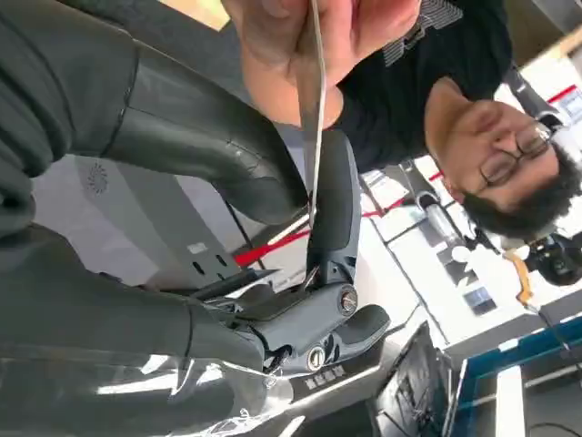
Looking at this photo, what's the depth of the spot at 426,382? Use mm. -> roughly 2892 millimeters
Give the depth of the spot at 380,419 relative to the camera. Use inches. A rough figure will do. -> roughly 87 inches
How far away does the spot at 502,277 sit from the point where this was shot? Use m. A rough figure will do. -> roughly 4.81 meters
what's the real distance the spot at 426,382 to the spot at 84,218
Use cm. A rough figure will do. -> roughly 265 centimeters
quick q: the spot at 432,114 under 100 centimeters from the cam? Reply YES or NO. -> YES
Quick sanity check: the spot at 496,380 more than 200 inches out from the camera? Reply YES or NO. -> NO
